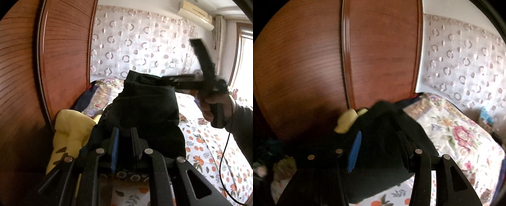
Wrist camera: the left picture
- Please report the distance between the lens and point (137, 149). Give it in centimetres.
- 7.9 cm
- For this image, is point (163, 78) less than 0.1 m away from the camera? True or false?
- false
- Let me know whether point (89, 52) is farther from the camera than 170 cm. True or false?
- false
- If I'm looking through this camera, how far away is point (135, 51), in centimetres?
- 170.9 cm
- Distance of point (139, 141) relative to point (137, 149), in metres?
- 0.012 m
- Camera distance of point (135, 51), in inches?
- 67.1 in
